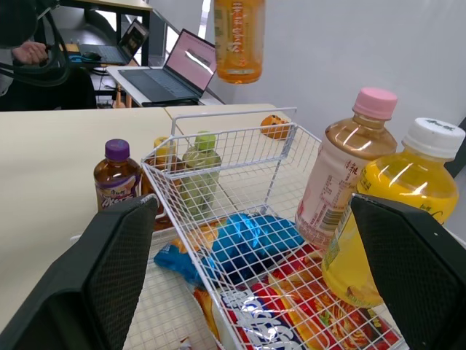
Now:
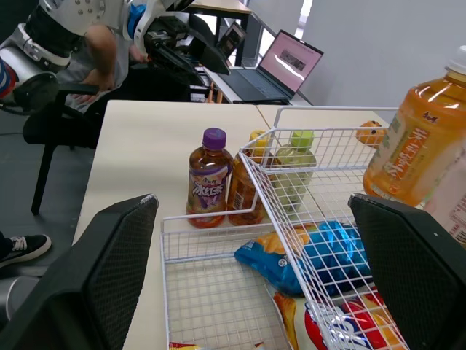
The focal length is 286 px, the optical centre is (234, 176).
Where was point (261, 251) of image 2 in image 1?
[177, 252]
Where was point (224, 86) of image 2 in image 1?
[131, 88]
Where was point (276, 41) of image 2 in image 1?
[179, 40]
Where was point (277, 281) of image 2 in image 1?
[191, 279]
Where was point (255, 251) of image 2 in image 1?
[172, 253]
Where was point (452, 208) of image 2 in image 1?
[320, 192]
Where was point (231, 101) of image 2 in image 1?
[139, 103]
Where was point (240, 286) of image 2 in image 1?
[163, 289]
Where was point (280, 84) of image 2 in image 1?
[189, 83]
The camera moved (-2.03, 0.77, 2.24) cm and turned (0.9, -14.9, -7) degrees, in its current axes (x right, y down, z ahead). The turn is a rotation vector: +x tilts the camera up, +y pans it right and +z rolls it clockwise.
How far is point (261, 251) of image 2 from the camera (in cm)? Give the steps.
Match in image 1: (177, 252)
Lens distortion: small
With the camera's turn undone = (177, 252) rotated by (-0.9, 14.9, 7) degrees = (243, 252)
Shift in x = 243 - 261 = -18 px
Pixels from centre = 243 - 234 = 9 px
Depth = (focal length × move right - pixels from centre × move ahead) / shift = (286 × (-2.03) - 9 × 2.24) / (-18) = (-580.58 - 20.16) / (-18) = -600.74 / (-18) = 33.4 cm
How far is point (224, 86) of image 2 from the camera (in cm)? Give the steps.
Match in image 1: (131, 88)
Lens distortion: small
With the camera's turn undone = (131, 88) rotated by (-0.9, 14.9, 7) degrees = (220, 90)
Shift in x = 220 - 224 = -4 px, too small to triangulate
Depth by eye ≈ 113.8 cm
